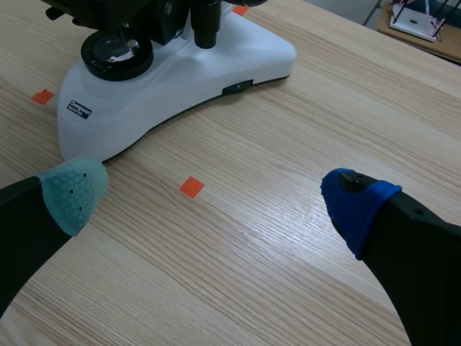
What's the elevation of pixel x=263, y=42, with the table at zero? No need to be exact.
2 inches.
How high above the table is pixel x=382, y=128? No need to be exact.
0 inches.
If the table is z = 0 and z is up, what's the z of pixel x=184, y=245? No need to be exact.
0 inches.
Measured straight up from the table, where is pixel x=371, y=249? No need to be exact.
7 inches.
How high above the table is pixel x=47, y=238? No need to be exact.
7 inches.
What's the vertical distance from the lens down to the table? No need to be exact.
11 inches.
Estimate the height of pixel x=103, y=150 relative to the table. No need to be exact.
1 inch.
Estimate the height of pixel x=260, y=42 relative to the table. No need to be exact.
2 inches.
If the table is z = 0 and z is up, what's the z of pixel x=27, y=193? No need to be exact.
8 inches.
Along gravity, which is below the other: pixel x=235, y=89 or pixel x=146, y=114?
Pixel x=235, y=89.
